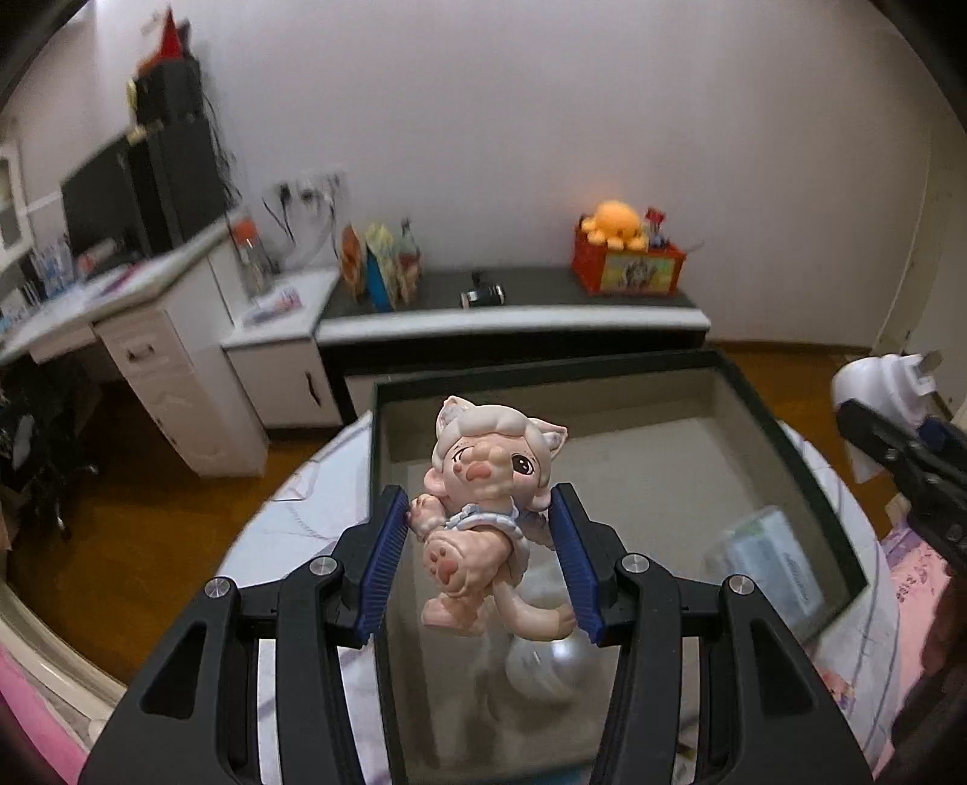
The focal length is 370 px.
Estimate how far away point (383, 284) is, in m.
0.827
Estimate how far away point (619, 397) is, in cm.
23.8
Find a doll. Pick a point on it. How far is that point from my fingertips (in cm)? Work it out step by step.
Where the fingertips would meet: pixel (475, 496), depth ≈ 13.1 cm
Doll: pixel (488, 478), depth ≈ 9.3 cm
Forward = object depth − fingertip depth = 9.3 − 13.1 = -3.8 cm
Right of the fingertips ≈ 0.3 cm
Down from the fingertips ≈ -1.5 cm
Straight-line distance = √(forward² + right² + down²) = √((-3.8)² + 0.3² + (-1.5)²) = 4.1 cm
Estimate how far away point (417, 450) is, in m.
0.225
